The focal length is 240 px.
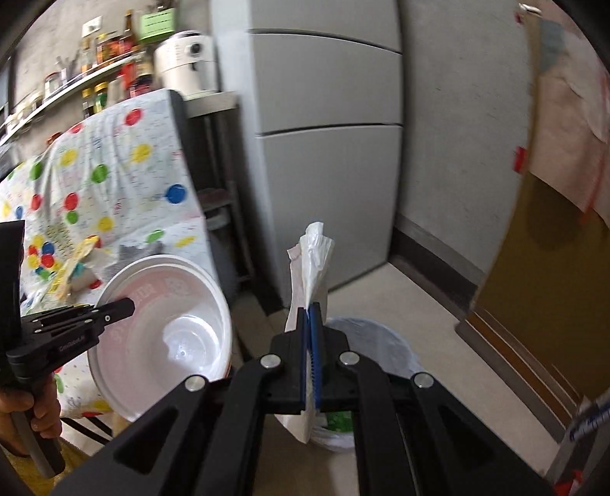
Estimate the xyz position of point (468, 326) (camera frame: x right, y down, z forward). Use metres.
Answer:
(0.603, 0.283, 0.695)

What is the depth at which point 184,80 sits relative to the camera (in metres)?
0.564

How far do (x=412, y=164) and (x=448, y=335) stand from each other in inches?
25.40

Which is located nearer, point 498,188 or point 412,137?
point 498,188

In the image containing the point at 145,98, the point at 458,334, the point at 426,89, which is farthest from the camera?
the point at 458,334

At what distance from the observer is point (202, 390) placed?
2.37 inches

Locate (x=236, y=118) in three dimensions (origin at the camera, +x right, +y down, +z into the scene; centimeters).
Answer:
(-19.6, -37.5, 59.7)

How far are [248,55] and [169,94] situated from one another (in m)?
0.204

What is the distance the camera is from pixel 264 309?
0.867 meters

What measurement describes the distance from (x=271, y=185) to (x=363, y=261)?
513 mm

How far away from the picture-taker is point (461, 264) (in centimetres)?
75.2

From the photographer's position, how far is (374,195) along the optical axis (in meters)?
0.777

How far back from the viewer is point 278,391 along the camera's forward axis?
6.7 centimetres

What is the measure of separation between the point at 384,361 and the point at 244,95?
0.721 meters

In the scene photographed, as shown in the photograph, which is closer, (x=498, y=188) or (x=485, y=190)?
(x=498, y=188)

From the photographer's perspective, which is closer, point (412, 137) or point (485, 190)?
point (485, 190)

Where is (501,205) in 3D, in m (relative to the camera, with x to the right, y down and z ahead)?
(0.602, -0.137, 0.539)

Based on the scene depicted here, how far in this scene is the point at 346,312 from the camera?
0.829 m

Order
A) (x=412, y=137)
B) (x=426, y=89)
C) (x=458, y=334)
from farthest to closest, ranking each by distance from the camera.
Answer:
1. (x=412, y=137)
2. (x=458, y=334)
3. (x=426, y=89)

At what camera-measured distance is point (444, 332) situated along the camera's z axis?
708 mm

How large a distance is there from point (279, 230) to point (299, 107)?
1.092ft

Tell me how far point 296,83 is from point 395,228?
0.752m

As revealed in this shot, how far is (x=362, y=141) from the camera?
0.640 m
